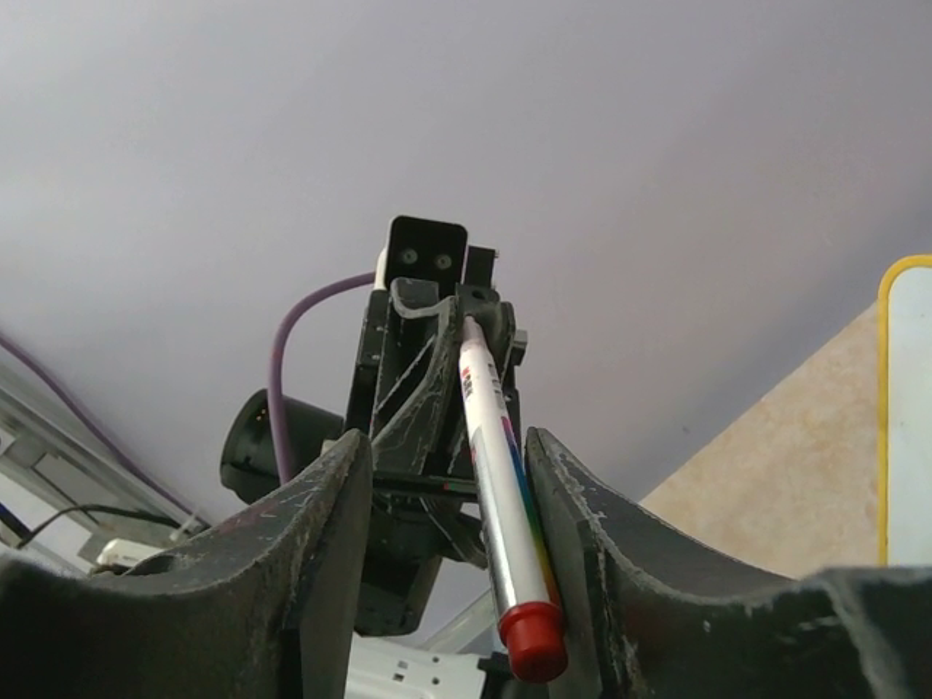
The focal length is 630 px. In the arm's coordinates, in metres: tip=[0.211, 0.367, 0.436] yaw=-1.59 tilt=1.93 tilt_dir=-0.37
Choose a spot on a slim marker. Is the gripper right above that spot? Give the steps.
Slim marker: pixel (500, 495)
Going straight down, the gripper lands at: (460, 451)
Error right in the picture ≈ 0.008 m
Error up in the picture ≈ -0.023 m
Picture right, in the arm's axes = (cos(yaw), sin(yaw)) = (cos(-1.59), sin(-1.59)) = (-0.019, -1.000)
Picture up, in the arm's axes = (-sin(yaw), cos(yaw)) = (1.000, -0.019)
Move = error right × picture right + error up × picture up = 0.008 × (-0.019, -1.000) + (-0.023) × (1.000, -0.019) = (-0.023, -0.008) m
Target = tip + move = (0.211, 0.367) + (-0.023, -0.008) = (0.188, 0.359) m
Length of the move = √((-0.023)² + (-0.008)²) = 0.024 m
Lined up (within 0.02 m)? 0.024 ≥ 0.02, so no
